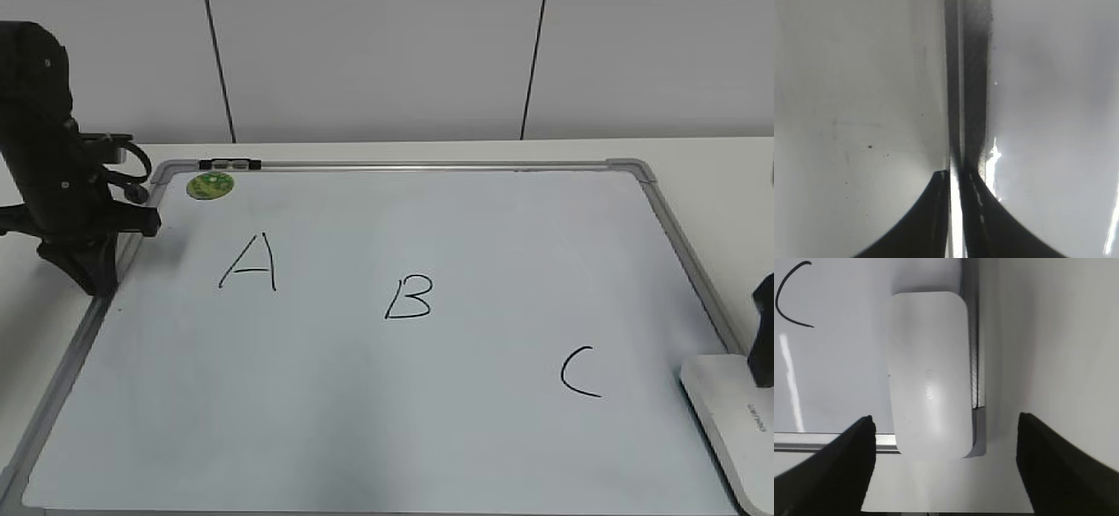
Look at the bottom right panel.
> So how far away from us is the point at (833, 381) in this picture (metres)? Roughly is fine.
Roughly 0.24 metres from the viewpoint.
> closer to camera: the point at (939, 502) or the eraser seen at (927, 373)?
Going with the eraser seen at (927, 373).
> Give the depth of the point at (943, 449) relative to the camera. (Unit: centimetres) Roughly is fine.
22 centimetres, roughly.
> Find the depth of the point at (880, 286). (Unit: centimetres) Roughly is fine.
Looks like 22 centimetres.
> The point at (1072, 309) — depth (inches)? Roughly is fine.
The point at (1072, 309) sits about 9 inches away.
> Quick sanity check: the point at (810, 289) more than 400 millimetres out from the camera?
no
